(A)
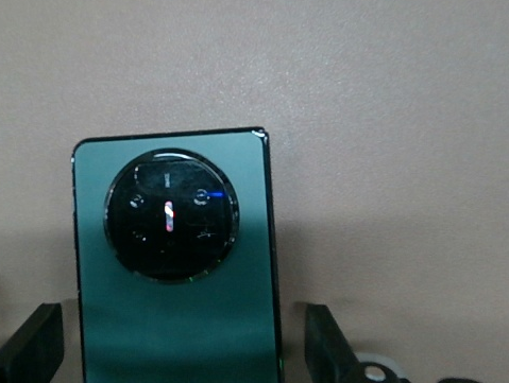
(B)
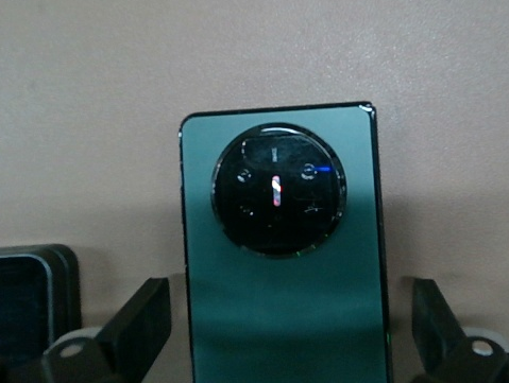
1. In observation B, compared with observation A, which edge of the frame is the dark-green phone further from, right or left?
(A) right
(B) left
(B) left
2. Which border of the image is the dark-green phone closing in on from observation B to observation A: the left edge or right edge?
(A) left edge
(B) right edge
(A) left edge
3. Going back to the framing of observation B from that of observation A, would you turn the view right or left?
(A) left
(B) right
(A) left
